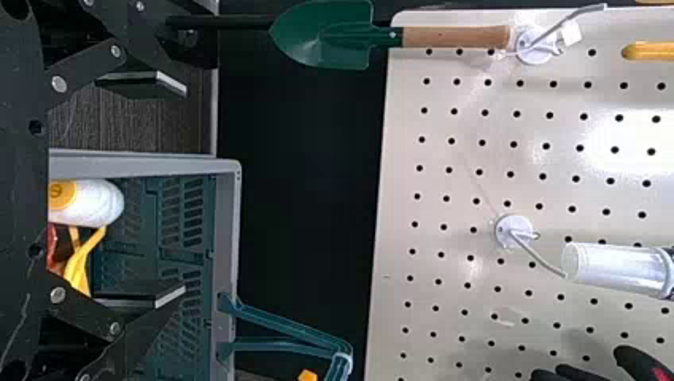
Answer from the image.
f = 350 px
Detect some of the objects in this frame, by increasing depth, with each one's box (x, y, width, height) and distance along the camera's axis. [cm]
- yellow tool handle: [622, 41, 52, 19]; 23.0 cm
- white bottle: [48, 179, 76, 50]; 26.6 cm
- yellow tool handle: [64, 225, 43, 72]; 28.3 cm
- yellow tool handle: [402, 25, 108, 24]; 29.4 cm
- white adhesive hook: [515, 3, 92, 62]; 31.2 cm
- gray plastic crate: [51, 151, 189, 230]; 31.3 cm
- white pegboard: [366, 8, 308, 373]; 32.3 cm
- green garden trowel: [269, 0, 241, 70]; 32.3 cm
- white adhesive hook: [494, 214, 72, 65]; 32.5 cm

